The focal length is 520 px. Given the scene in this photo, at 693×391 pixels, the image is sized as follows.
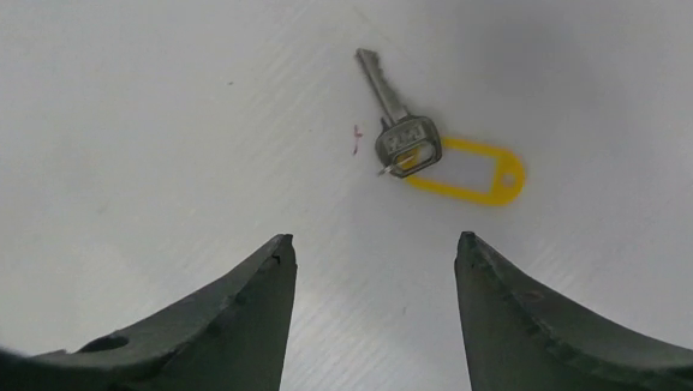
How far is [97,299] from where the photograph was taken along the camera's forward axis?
0.24 metres

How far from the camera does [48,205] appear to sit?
240 millimetres

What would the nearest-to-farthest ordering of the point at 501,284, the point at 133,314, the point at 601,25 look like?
the point at 501,284 < the point at 601,25 < the point at 133,314

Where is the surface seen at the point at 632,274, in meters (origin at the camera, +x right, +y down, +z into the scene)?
(0.108, 0.030, 0.190)

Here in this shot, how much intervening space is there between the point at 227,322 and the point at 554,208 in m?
0.15

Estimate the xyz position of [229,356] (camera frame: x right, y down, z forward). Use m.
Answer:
(-0.018, 0.025, 0.084)

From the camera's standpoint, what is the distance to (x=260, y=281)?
0.345 ft

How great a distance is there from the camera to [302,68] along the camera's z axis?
20.6cm

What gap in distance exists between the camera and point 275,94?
0.688 feet

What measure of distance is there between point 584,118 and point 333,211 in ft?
0.34

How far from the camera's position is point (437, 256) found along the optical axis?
0.672 ft

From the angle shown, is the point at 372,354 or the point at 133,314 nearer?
the point at 372,354

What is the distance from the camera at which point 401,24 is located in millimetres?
195

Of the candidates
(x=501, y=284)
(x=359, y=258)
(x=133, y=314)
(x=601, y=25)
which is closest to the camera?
(x=501, y=284)

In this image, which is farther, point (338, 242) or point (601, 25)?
point (338, 242)

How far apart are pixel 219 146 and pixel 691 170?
0.18 m

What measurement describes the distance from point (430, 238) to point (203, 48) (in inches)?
4.73

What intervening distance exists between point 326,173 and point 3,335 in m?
0.18

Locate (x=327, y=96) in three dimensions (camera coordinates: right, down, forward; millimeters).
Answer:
(-7, -39, 205)

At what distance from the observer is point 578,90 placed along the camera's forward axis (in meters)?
0.18

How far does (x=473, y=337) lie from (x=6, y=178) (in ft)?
0.74

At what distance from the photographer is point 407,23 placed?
195mm

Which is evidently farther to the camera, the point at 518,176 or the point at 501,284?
the point at 518,176
